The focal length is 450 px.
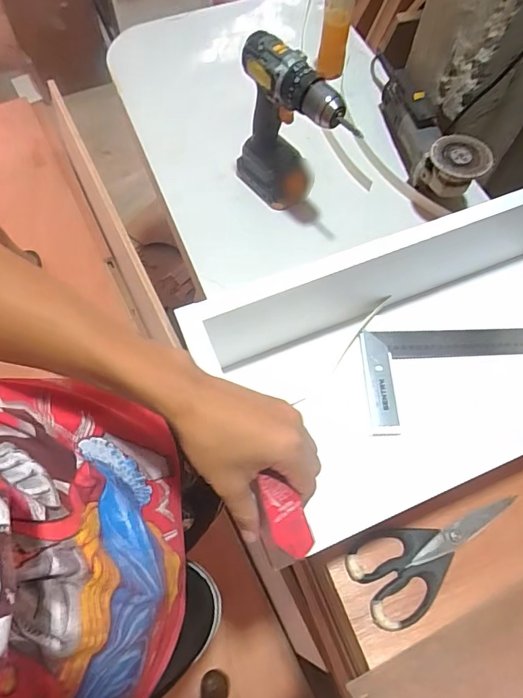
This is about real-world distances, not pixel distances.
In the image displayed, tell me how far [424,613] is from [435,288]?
406mm

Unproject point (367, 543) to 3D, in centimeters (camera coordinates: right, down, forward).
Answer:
(12.1, 22.2, 51.2)

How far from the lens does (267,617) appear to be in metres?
1.10

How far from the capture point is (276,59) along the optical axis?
0.56 metres

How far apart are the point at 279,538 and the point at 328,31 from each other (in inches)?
34.07

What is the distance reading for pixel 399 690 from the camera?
393 mm

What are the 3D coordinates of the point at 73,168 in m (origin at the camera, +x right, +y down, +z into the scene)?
(-0.607, -0.581, 1.447)

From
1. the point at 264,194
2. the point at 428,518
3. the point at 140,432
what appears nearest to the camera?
the point at 140,432

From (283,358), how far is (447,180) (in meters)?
0.39

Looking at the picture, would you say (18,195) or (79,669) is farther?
(18,195)

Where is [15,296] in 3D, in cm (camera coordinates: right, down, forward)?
(-16.4, -3.5, 30.0)

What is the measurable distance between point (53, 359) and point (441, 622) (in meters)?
0.48

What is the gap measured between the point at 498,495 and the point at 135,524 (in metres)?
0.43

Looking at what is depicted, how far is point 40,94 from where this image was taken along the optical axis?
200.9 centimetres

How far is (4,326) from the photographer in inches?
11.76

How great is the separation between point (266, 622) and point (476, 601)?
29.60 inches

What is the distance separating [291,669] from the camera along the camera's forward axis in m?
1.07

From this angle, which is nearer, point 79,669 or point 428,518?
point 79,669

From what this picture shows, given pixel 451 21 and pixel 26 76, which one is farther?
pixel 26 76

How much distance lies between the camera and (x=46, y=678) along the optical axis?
261 millimetres

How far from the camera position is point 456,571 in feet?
1.67

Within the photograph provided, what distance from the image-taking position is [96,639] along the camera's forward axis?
0.29 metres

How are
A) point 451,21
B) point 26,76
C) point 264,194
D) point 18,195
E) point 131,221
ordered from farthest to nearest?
1. point 26,76
2. point 131,221
3. point 18,195
4. point 451,21
5. point 264,194
